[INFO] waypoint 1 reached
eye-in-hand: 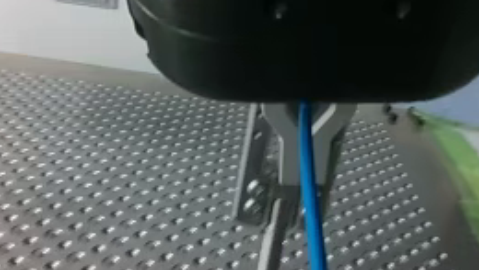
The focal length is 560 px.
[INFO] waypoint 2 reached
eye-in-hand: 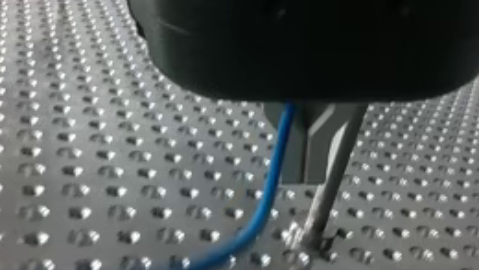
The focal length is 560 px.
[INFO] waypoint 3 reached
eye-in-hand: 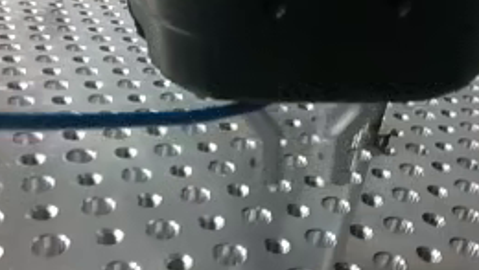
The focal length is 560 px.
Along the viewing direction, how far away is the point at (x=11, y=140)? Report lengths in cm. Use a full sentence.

The estimated depth of the point at (x=11, y=140) from the camera is 18.3 cm.

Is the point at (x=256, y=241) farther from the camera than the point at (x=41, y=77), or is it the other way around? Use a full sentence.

Of the point at (x=256, y=241) and the point at (x=41, y=77), the one farther from the camera is the point at (x=41, y=77).

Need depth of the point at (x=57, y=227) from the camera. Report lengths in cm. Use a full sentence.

In this image, the depth of the point at (x=57, y=227) is roughly 14.7 cm.

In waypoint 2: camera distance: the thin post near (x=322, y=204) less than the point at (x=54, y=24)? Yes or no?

Yes

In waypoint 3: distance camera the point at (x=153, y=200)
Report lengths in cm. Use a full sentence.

The z-distance from the camera to the point at (x=153, y=200) is 16.6 cm.

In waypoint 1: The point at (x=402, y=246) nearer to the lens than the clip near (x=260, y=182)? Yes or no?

No

